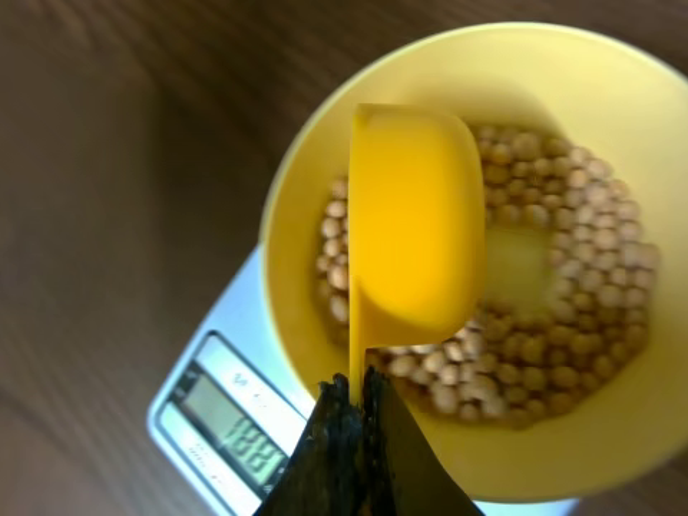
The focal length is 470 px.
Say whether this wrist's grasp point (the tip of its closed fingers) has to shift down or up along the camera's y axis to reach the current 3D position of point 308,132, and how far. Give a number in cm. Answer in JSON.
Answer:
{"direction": "up", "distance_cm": 7.3}

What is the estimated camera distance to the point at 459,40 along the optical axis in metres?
0.129

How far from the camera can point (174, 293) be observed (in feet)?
0.796

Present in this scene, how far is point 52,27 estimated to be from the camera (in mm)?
312

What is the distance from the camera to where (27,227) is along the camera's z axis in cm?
28.5

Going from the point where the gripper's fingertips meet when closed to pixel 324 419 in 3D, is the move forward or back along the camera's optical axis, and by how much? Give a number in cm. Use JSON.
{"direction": "back", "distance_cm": 2.1}

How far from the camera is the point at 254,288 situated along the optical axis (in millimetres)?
202

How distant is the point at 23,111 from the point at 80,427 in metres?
0.211

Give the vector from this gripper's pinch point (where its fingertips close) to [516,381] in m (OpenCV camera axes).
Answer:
(0.053, 0.004, 0.049)

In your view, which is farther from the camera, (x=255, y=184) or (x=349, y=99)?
(x=255, y=184)

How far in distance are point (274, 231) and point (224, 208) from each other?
0.108m

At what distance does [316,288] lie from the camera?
0.513 feet

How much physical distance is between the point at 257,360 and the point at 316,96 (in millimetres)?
134

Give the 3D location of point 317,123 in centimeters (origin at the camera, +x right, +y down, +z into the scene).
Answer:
(-0.8, -4.1, 14.3)

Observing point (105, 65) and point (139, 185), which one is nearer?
point (139, 185)

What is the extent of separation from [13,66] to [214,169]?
7.59 inches

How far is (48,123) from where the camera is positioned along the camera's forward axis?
296 millimetres

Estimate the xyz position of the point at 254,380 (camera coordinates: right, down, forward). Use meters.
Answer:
(-0.038, 0.051, 0.195)

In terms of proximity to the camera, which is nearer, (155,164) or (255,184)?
(255,184)

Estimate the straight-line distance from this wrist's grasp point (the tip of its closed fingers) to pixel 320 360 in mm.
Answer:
45

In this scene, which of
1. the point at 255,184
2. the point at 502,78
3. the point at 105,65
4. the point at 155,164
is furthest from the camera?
the point at 105,65

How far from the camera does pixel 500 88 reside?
5.47 inches

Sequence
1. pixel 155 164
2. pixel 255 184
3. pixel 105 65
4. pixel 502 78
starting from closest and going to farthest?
pixel 502 78 → pixel 255 184 → pixel 155 164 → pixel 105 65

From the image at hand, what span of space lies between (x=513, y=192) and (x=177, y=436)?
0.574ft

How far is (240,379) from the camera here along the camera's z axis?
0.651ft

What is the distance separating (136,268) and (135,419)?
0.257ft

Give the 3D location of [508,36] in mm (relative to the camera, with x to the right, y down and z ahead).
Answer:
(44, -59, 124)
